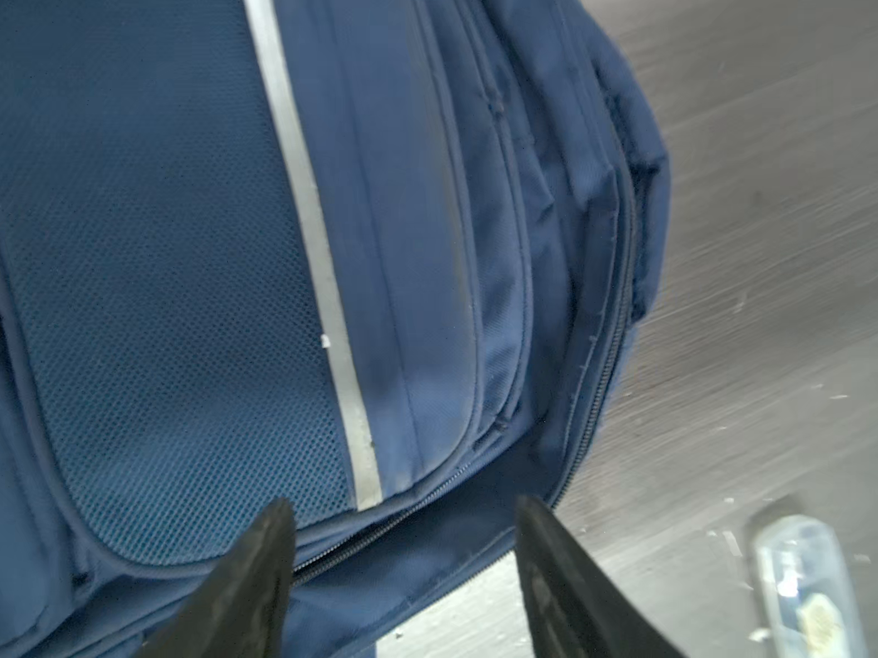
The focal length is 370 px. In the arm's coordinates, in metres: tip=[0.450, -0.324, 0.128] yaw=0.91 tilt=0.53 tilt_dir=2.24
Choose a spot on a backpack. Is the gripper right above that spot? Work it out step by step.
Backpack: pixel (260, 241)
Where the gripper would land: (382, 472)
Gap right in the image ~ -0.041 m
Gap up in the image ~ 0.075 m
Image right, in the arm's axes = (cos(yaw), sin(yaw)) = (cos(0.91), sin(0.91)) = (0.614, 0.790)
Image up, in the arm's axes = (-sin(yaw), cos(yaw)) = (-0.790, 0.614)
Move = gap right * image right + gap up * image up = -0.041 * (0.614, 0.790) + 0.075 * (-0.790, 0.614) = (-0.084, 0.014) m
Target = tip + move = (0.450, -0.324) + (-0.084, 0.014) = (0.366, -0.310) m
Length of the move = sqrt((-0.084)**2 + 0.014**2) = 0.085 m
Lined up (within 0.02 m)? 0.085 >= 0.02, so no
